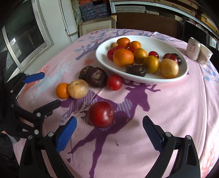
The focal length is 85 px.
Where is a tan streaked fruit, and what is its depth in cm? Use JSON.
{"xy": [78, 89], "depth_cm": 14.0}
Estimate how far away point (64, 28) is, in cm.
86.7
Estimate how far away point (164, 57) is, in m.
0.153
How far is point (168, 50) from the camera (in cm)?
20.4
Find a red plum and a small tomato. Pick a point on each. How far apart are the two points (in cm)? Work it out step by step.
Red plum: pixel (101, 114), depth ≈ 10.6 cm
Small tomato: pixel (114, 82), depth ≈ 14.4 cm
Gap across the image ≈ 5.0 cm
Depth gap = 14.4 - 10.6 = 3.8 cm
Straight-line distance = sqrt(gap across the image^2 + depth gap^2) = sqrt(5.0^2 + 3.8^2) = 6.3 cm
